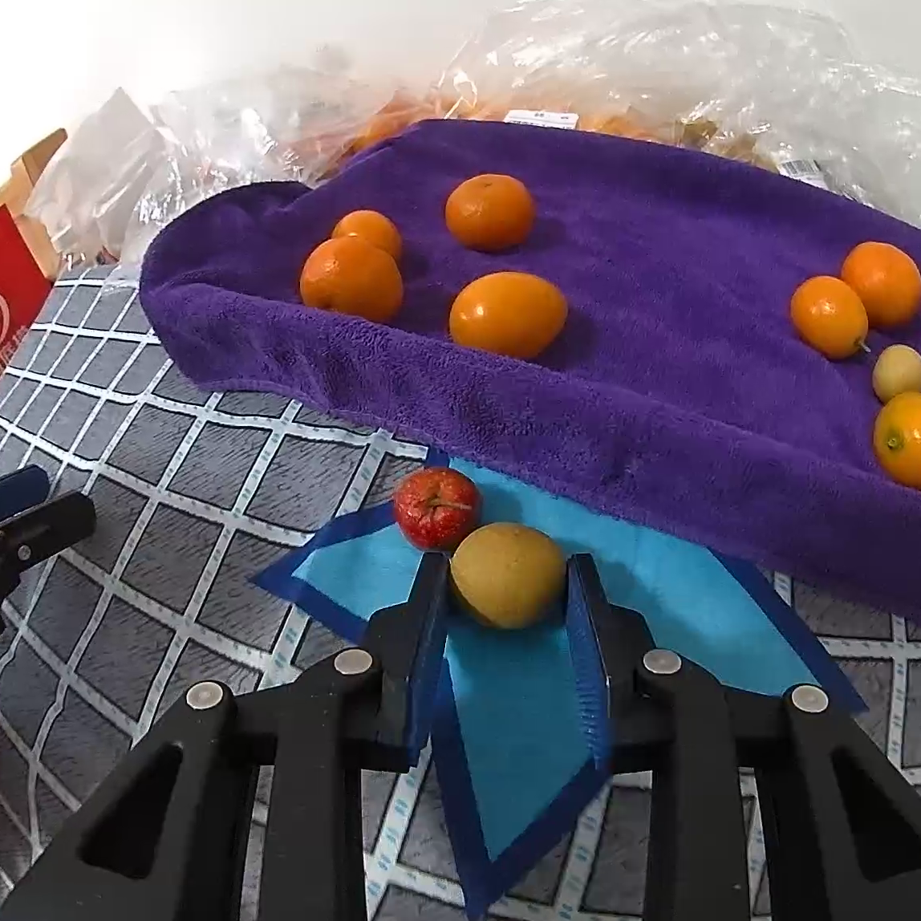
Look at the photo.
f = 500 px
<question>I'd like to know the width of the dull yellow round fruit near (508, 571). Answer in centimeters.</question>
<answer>2.6</answer>
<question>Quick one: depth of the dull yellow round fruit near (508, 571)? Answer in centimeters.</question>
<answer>10.8</answer>
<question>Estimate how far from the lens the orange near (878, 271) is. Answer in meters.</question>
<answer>0.158</answer>
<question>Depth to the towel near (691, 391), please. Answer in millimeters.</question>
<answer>156</answer>
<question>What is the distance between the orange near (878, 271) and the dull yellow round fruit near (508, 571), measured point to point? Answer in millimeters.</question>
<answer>196</answer>
